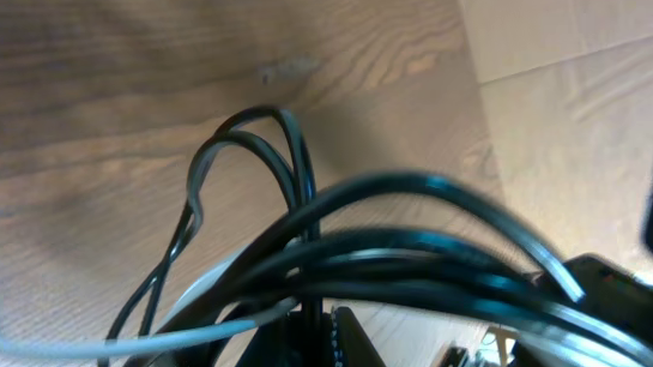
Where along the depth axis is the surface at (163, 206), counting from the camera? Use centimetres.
Around 26.3 centimetres
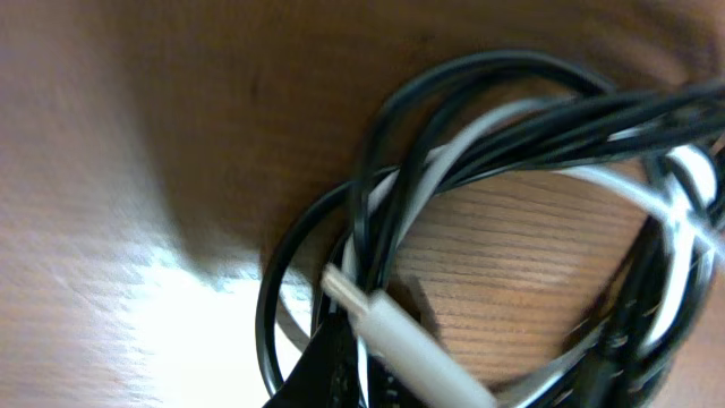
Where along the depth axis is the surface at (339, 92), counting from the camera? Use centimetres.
Around 7.9 centimetres
